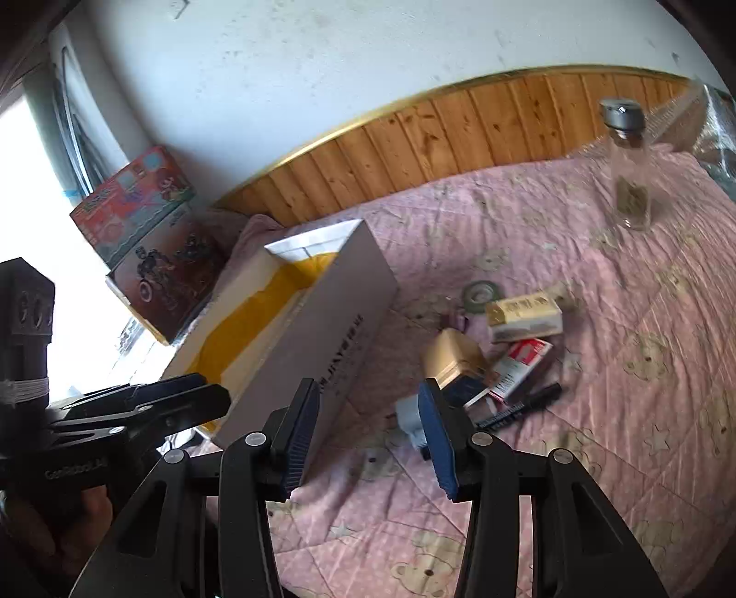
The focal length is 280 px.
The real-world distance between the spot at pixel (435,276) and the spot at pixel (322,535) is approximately 35.3 centimeters.
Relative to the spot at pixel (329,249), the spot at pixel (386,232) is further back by 15.6 centimeters.
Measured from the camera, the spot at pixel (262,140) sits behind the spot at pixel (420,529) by 52.4 centimeters.
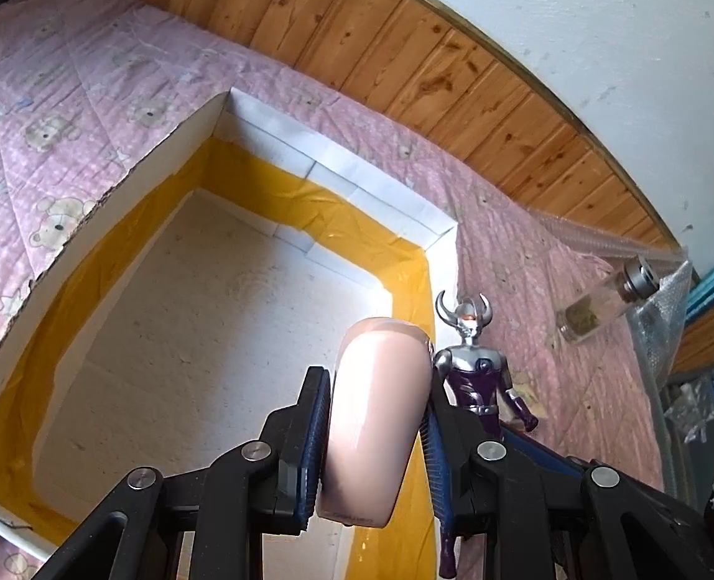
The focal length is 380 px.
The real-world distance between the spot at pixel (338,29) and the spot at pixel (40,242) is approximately 53.0 centimeters.
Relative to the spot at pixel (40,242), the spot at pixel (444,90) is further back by 35.8 centimeters.
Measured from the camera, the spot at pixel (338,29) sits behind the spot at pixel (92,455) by 33.2 centimeters.
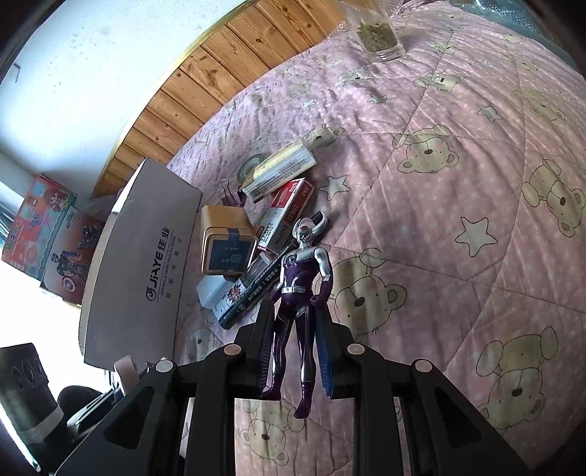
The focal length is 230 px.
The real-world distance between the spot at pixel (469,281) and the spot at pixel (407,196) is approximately 7.7 centimeters.
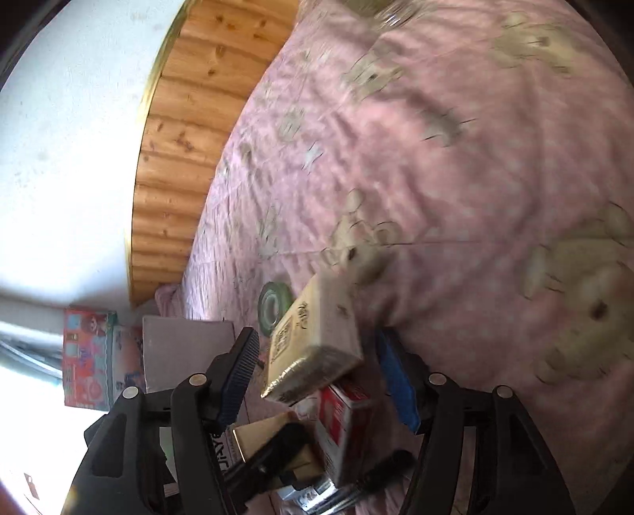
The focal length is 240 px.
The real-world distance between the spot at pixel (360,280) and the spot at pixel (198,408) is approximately 10.2 centimeters.
